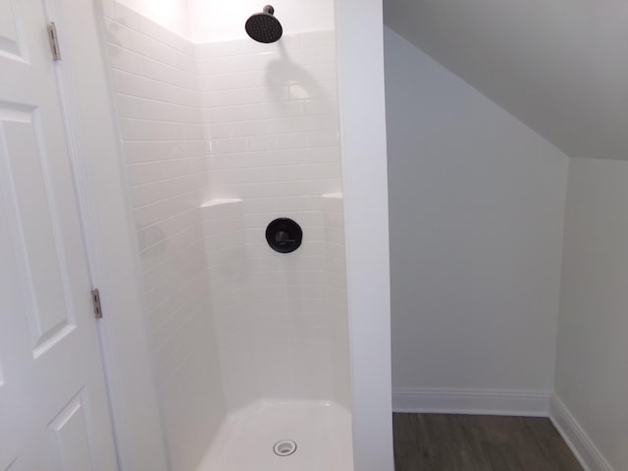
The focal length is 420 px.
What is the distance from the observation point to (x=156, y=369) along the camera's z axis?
4.98 ft

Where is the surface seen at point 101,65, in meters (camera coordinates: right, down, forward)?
(-0.65, -0.52, 1.28)

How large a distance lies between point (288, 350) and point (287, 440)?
43cm

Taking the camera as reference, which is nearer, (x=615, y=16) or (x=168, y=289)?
(x=615, y=16)

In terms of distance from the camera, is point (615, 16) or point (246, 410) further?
point (246, 410)

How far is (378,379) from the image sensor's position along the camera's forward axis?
137cm

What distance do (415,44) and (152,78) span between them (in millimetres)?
1325

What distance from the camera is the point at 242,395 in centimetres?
222

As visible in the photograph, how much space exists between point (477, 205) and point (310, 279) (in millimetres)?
995

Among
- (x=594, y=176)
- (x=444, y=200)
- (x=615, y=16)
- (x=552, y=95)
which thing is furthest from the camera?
(x=444, y=200)

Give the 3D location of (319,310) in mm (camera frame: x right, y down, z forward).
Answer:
(28, 390, 2162)

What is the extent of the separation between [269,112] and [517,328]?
1.81 m

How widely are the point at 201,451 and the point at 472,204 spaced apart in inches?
72.1

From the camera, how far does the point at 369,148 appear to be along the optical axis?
1266 millimetres

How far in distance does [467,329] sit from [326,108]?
148cm

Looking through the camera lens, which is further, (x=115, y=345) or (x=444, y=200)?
(x=444, y=200)

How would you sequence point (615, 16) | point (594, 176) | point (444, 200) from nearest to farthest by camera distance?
point (615, 16) → point (594, 176) → point (444, 200)

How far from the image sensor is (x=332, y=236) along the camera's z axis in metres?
2.02

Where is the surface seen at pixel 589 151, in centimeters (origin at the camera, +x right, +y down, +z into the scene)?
(124, -38, 187)

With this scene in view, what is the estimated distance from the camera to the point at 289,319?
219 centimetres

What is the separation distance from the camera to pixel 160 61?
1653 mm

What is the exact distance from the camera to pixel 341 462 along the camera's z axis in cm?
185

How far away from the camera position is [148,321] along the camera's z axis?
1479 millimetres
